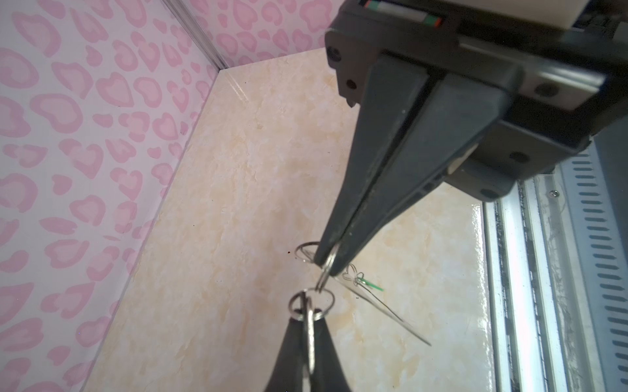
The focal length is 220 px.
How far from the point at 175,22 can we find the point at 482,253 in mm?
896

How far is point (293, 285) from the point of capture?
0.39 m

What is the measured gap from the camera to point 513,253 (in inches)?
11.71

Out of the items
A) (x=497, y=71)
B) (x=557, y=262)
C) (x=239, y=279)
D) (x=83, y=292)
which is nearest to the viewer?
(x=497, y=71)

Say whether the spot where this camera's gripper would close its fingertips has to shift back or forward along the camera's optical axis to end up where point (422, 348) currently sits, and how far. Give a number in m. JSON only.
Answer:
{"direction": "forward", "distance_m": 0.199}

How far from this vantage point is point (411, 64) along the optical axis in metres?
0.08

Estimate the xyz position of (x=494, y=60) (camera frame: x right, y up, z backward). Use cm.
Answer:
(5.8, 3.9, -6.7)

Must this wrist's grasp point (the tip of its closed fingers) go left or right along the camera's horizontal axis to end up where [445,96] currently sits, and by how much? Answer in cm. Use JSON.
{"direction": "right", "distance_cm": 4.5}

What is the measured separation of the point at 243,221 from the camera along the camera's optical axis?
476 mm

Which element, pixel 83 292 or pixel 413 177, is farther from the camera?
pixel 83 292

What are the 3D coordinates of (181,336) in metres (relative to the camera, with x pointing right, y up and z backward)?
(-0.240, -0.255, -0.426)

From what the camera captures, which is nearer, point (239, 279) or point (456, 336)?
point (456, 336)

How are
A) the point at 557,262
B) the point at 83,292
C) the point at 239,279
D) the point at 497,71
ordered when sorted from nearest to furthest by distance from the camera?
the point at 497,71
the point at 557,262
the point at 239,279
the point at 83,292

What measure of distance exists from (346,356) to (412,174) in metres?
0.33

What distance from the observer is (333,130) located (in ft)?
1.58

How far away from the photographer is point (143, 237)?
58.3cm

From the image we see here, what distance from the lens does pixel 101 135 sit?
499mm

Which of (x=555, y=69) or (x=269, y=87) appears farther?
(x=269, y=87)

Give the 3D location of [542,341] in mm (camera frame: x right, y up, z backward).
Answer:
(279, -160, -258)

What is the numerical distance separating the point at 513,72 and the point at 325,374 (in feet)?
0.33

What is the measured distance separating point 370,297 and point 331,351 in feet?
0.98

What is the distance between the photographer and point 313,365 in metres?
0.07

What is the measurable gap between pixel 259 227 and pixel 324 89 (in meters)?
0.35

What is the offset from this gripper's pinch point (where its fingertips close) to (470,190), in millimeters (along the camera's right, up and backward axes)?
(88, 53, -22)

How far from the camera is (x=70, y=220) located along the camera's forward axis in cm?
45.8

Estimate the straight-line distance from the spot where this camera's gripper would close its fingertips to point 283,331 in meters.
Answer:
0.31

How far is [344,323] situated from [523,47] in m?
0.35
